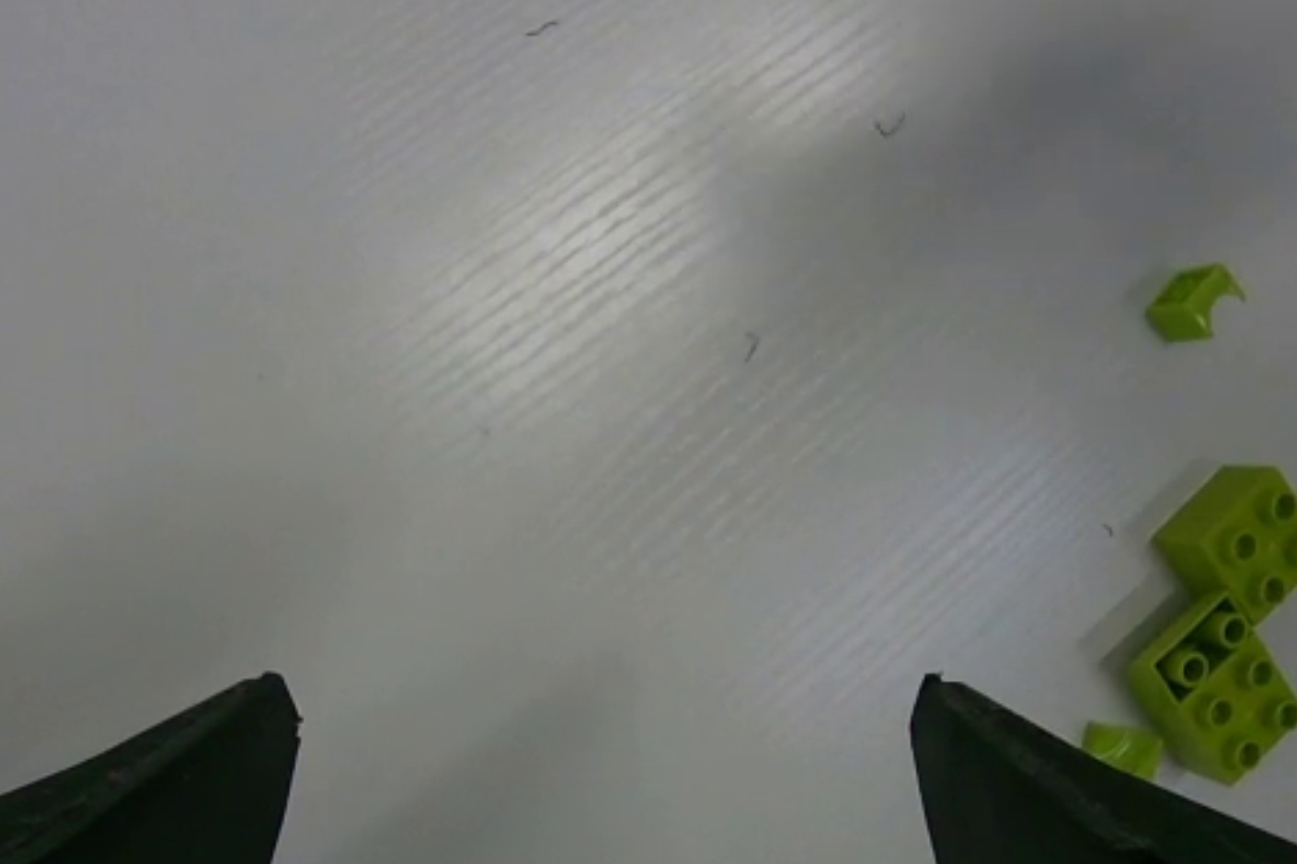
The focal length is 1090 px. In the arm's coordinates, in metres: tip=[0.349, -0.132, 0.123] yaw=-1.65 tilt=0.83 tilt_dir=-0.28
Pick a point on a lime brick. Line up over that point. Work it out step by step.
Lime brick: at (1240, 536)
Spot straight below the gripper: (516, 618)
Offset right in the picture ≈ 0.194 m
Offset up in the picture ≈ 0.016 m
Picture right, in the arm's axes = (cos(yaw), sin(yaw)) = (cos(-1.65), sin(-1.65)) = (-0.079, -0.997)
Picture up, in the arm's axes = (-sin(yaw), cos(yaw)) = (0.997, -0.079)
Move = offset right × picture right + offset up × picture up = 0.194 × (-0.079, -0.997) + 0.016 × (0.997, -0.079) = (0.001, -0.195) m
Target = tip + move = (0.349, -0.132) + (0.001, -0.195) = (0.350, -0.327) m
Length of the move = √(0.001² + (-0.195)²) = 0.195 m
Lined up to begin with (within 0.02 m)? 0.195 ≥ 0.02, so no
